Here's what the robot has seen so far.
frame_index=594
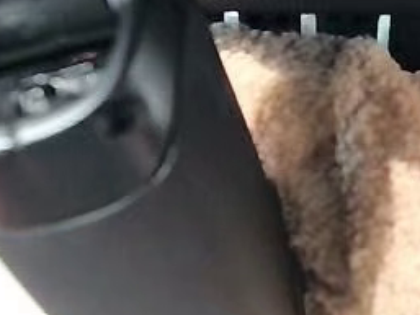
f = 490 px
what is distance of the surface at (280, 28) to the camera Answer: Approx. 11.0 centimeters.
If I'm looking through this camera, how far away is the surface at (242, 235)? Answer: Approx. 8.5 centimeters.
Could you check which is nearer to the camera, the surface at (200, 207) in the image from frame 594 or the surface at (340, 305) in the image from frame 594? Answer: The surface at (200, 207) in the image from frame 594.
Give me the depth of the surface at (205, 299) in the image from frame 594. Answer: Approx. 8.7 centimeters.
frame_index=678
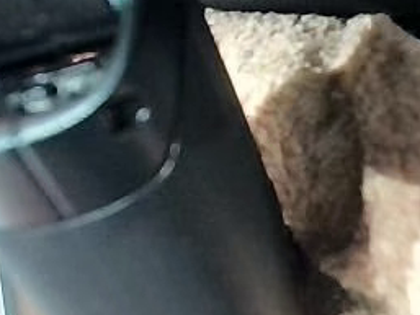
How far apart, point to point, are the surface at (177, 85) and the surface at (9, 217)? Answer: Approx. 2.7 centimeters.
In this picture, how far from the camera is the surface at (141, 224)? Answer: Approx. 6.9 centimeters.
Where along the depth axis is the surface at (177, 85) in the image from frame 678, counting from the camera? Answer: Approx. 6.6 centimeters.
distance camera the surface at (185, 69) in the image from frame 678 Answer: Approx. 6.7 centimeters.
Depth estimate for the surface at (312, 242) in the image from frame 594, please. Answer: Approx. 10.7 centimeters.
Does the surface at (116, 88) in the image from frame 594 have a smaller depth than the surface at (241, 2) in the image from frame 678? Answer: Yes.
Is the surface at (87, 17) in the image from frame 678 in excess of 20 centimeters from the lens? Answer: No.
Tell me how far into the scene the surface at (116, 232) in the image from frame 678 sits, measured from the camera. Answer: Approx. 6.9 centimeters.
